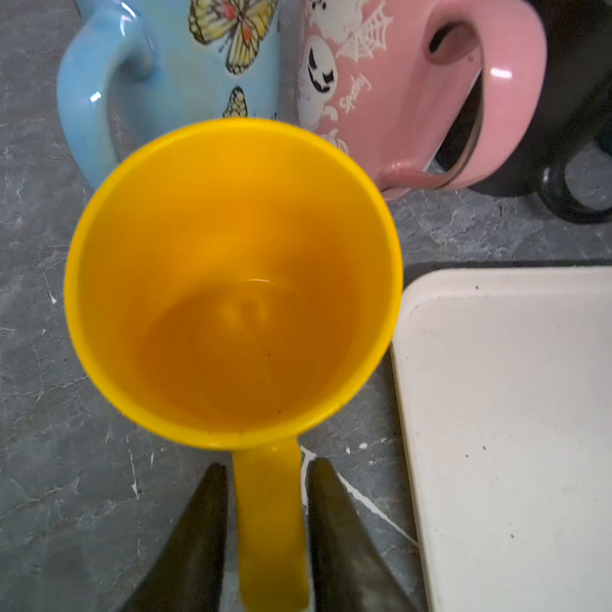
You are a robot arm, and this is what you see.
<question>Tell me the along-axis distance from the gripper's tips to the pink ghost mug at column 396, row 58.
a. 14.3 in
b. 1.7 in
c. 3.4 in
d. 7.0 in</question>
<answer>c. 3.4 in</answer>
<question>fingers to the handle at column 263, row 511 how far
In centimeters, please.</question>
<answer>1.7 cm</answer>
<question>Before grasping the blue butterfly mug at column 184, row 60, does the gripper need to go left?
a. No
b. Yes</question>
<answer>b. Yes</answer>
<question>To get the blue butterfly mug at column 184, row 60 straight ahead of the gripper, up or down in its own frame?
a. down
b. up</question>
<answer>b. up</answer>
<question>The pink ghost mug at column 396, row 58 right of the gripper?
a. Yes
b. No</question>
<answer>a. Yes</answer>
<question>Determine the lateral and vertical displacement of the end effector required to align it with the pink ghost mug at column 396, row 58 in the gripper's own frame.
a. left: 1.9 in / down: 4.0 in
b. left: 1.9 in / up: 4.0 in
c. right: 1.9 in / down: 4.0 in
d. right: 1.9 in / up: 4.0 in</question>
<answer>d. right: 1.9 in / up: 4.0 in</answer>
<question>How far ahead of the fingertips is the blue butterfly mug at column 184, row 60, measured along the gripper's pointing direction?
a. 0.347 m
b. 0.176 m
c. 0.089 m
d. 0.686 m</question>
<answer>c. 0.089 m</answer>
